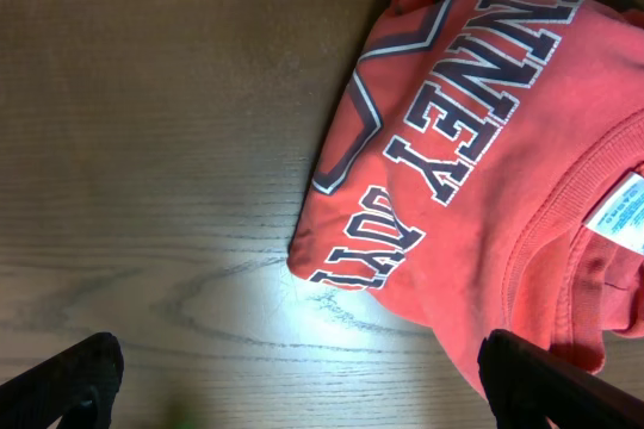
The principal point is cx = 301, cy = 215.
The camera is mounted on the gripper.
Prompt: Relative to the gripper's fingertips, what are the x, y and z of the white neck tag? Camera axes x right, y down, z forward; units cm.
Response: (16.6, -3.2, 9.7)

